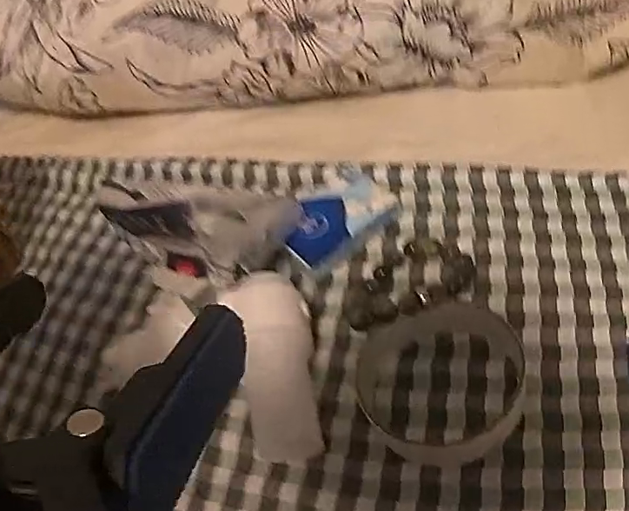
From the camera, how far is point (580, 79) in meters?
0.402

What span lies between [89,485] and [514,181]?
32.8 centimetres

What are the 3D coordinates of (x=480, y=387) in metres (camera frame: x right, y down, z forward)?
(0.081, 0.069, 0.259)

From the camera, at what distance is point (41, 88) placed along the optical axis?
0.474 m

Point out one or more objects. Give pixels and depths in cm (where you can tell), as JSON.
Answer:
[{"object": "tape ring", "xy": [440, 388]}, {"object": "bed", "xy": [526, 122], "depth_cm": 38.7}]

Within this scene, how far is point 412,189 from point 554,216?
0.317ft

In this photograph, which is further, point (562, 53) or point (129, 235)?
point (562, 53)

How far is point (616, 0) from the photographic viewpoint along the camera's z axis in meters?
0.361

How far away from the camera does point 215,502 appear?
24.9 centimetres

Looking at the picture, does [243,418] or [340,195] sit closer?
[243,418]

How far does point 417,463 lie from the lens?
243 millimetres

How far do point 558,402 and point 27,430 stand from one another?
307 millimetres

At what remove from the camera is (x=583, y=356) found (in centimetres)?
24.9

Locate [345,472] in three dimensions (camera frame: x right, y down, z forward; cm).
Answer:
(1.0, 10.6, 24.9)

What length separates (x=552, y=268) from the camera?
0.290 m

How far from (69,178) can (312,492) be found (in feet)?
1.117

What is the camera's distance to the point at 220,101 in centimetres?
45.9

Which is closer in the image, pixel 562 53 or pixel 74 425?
pixel 74 425
